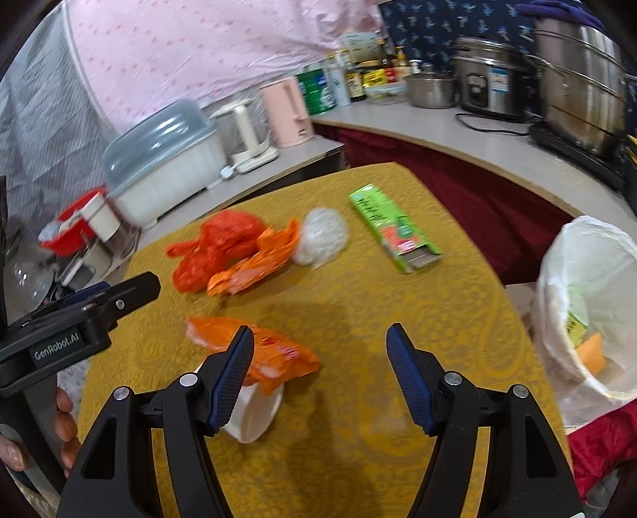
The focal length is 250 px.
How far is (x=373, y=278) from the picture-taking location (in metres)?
0.280

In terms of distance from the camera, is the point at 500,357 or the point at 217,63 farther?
the point at 217,63

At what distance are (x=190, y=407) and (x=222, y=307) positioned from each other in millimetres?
263

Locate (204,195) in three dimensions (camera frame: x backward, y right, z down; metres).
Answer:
(-0.688, -0.347, -0.195)

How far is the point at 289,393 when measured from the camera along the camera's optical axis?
20.9 cm

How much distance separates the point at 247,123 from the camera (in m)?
0.622

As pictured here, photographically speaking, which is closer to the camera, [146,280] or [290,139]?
[146,280]

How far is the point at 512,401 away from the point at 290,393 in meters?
0.196

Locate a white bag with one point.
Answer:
(592,302)

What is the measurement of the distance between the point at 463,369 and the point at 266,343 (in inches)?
6.74

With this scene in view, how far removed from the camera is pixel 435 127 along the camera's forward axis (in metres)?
0.509

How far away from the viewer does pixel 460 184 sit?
1.776 feet

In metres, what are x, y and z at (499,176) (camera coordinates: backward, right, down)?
(-0.363, 0.343, -0.161)

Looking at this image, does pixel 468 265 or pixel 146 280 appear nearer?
pixel 146 280

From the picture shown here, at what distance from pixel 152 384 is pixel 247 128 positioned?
2.190 feet

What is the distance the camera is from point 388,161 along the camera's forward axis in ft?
2.317

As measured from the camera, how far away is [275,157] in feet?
2.396

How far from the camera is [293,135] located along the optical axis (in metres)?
0.772
